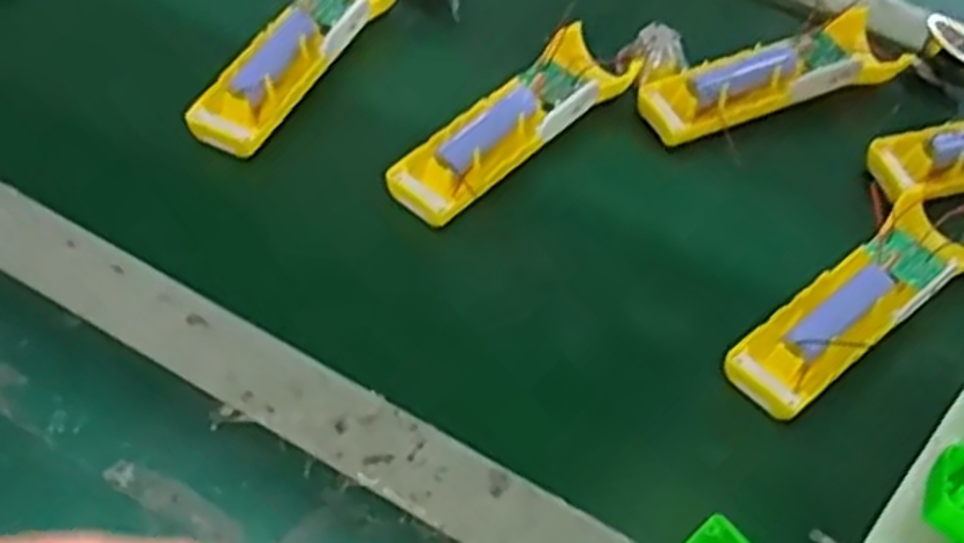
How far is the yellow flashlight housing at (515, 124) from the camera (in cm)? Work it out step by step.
Edges: (431, 227), (638, 59)
Physical size ≈ 14.5 cm
Size in pixels = √((638 - 431)² + (227 - 59)²) = 267 px
Focal length ≈ 1010 px
Depth = focal length · physical size / size in pixels = 1010 · 14.5 / 267 = 54.9 cm
